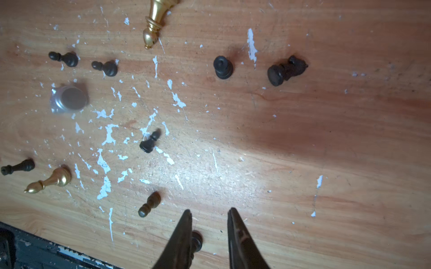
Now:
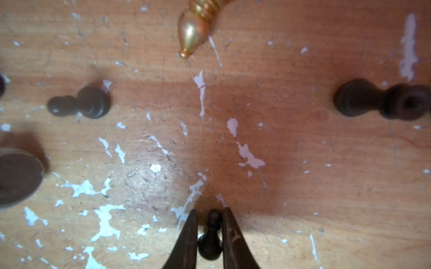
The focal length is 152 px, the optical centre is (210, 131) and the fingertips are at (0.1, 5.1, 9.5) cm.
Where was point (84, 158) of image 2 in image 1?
[104, 97]
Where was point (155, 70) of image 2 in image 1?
[137, 55]
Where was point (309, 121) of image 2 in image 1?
[206, 82]
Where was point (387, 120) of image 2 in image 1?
[246, 83]
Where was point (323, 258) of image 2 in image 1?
[221, 171]
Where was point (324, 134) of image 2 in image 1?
[214, 89]
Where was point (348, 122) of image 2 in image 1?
[226, 83]
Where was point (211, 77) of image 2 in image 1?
[160, 58]
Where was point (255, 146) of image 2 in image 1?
[180, 95]
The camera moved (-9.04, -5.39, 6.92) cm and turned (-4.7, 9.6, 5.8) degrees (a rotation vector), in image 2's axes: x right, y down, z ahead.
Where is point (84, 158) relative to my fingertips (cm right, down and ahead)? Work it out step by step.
Same point in image 1: (104, 97)
Lens distortion: small, but non-square pixels can throw off triangulation
Depth by eye: about 9.1 cm
Right of the camera = (x - centre x) * depth / focal length = (84 - 210) * 9.1 / 152 = -7.5 cm
Down from the camera = (y - centre y) * depth / focal length = (158 - 131) * 9.1 / 152 = 1.6 cm
From the fingertips = (right, down, depth) - fingertips = (-7.5, 1.6, 9.1) - (0.1, 5.1, 9.5) = (-7.6, -3.5, -0.4) cm
Between the fingers? no
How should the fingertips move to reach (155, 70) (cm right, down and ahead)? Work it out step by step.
Same point in image 1: (137, 55)
Lens distortion: small
Without the rotation = (137, 55) rotated by (4.7, -9.6, -5.8) degrees = (88, 40)
Parallax in x = 88 - 155 = -67 px
Pixels from centre = 88 - 210 = -122 px
Depth = (focal length * move right - pixels from centre * move ahead) / parallax = (152 * (-9.04) - (-122) * 6.92) / (-67) = (-1374.08 - (-844.24)) / (-67) = -529.84 / (-67) = 7.9 cm
Right of the camera: about -2.8 cm
Down from the camera: about -2.9 cm
From the fingertips = (right, down, depth) - fingertips = (-2.8, -2.9, 7.9) - (0.1, 5.1, 9.5) = (-2.9, -8.0, -1.6) cm
Between the fingers? no
